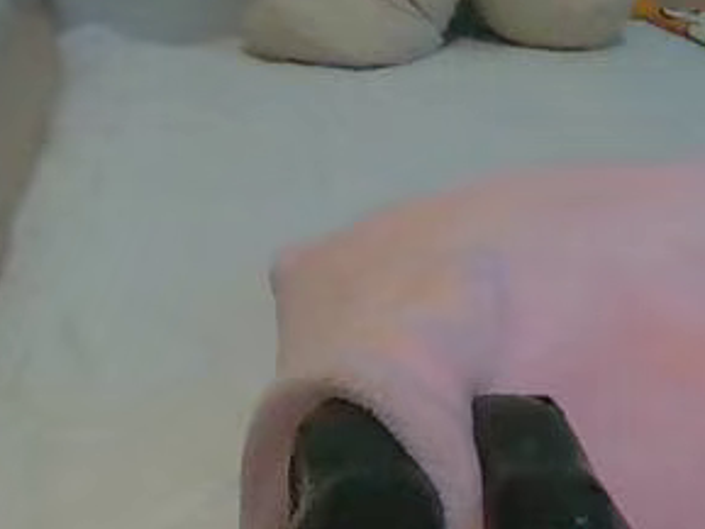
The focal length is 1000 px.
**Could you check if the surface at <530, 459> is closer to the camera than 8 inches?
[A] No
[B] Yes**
[B] Yes

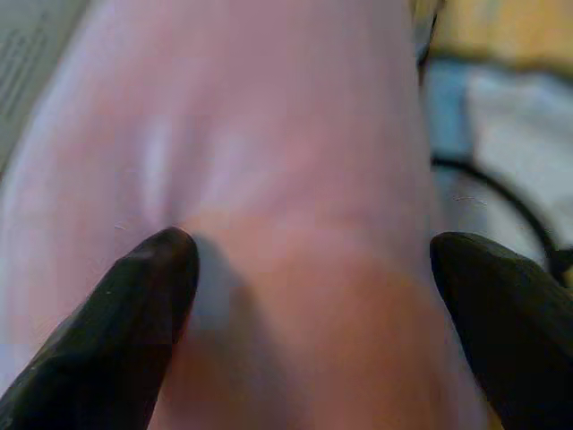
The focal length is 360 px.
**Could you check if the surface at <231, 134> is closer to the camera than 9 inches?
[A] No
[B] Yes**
[B] Yes

